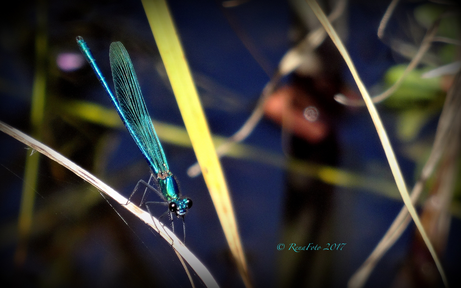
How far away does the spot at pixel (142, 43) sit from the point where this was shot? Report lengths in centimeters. 6.8
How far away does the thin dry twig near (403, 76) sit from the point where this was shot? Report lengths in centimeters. 7.1
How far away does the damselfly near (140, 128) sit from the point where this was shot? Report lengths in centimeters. 6.5
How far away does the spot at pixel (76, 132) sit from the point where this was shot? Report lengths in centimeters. 6.7
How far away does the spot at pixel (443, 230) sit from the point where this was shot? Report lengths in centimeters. 7.3
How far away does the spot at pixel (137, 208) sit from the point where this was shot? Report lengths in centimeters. 6.3
